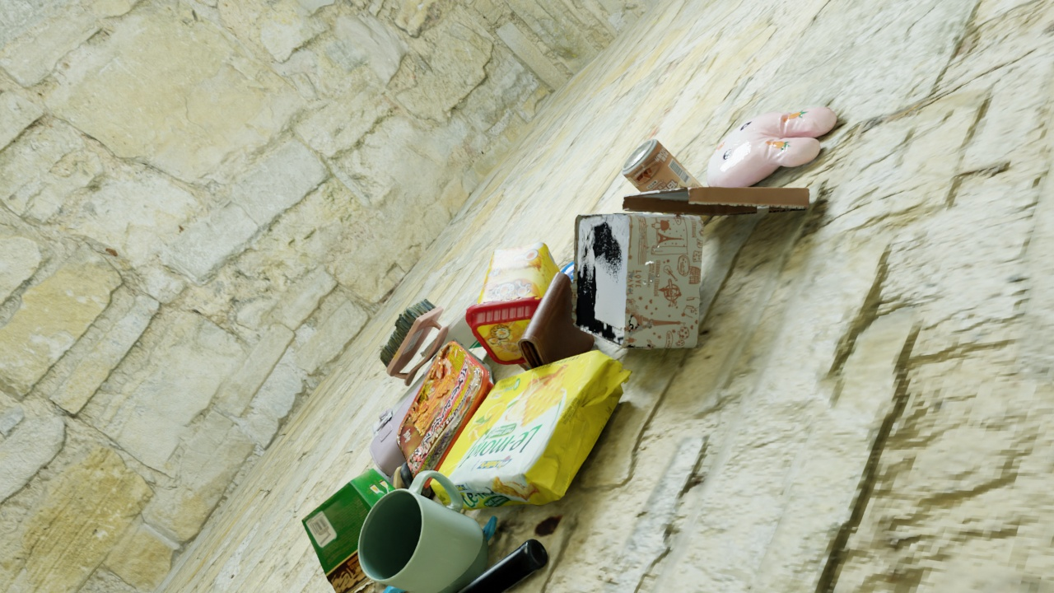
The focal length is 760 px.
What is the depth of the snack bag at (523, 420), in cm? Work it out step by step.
Edges: (586, 352), (491, 508)
Real size: about 19.0 cm
Size in the image = sqrt((586 - 491)^2 + (508 - 352)^2) = 183 px
Distance from the camera = focal length * real size / size in the image = 760 * 19.0 / 183 = 78.9 cm
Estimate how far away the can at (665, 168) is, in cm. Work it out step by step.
Edges: (648, 140), (696, 186)
Real size: about 8.2 cm
Size in the image = sqrt((696 - 648)^2 + (186 - 140)^2) = 66 px
Distance from the camera = focal length * real size / size in the image = 760 * 8.2 / 66 = 94.4 cm
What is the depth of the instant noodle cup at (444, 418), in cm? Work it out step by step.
Edges: (476, 357), (406, 466)
Real size: about 16.9 cm
Size in the image = sqrt((476 - 406)^2 + (466 - 357)^2) = 130 px
Distance from the camera = focal length * real size / size in the image = 760 * 16.9 / 130 = 98.8 cm
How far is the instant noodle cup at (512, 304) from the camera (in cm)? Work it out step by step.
Edges: (539, 242), (497, 363)
Real size: about 16.1 cm
Size in the image = sqrt((539 - 497)^2 + (363 - 242)^2) = 128 px
Distance from the camera = focal length * real size / size in the image = 760 * 16.1 / 128 = 95.6 cm
